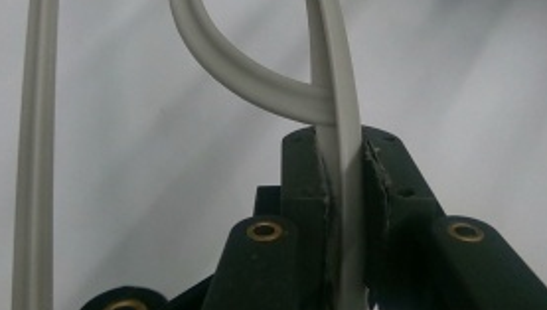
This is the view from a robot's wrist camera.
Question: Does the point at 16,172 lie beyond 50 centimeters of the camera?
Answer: No

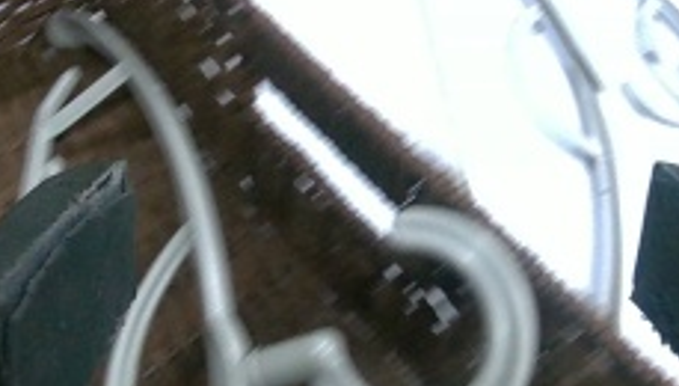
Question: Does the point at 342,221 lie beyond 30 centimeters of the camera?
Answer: No

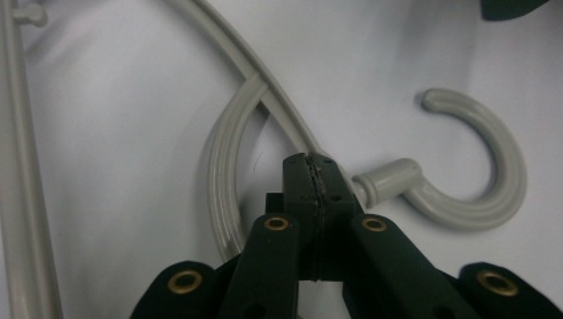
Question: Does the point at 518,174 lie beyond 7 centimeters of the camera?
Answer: Yes

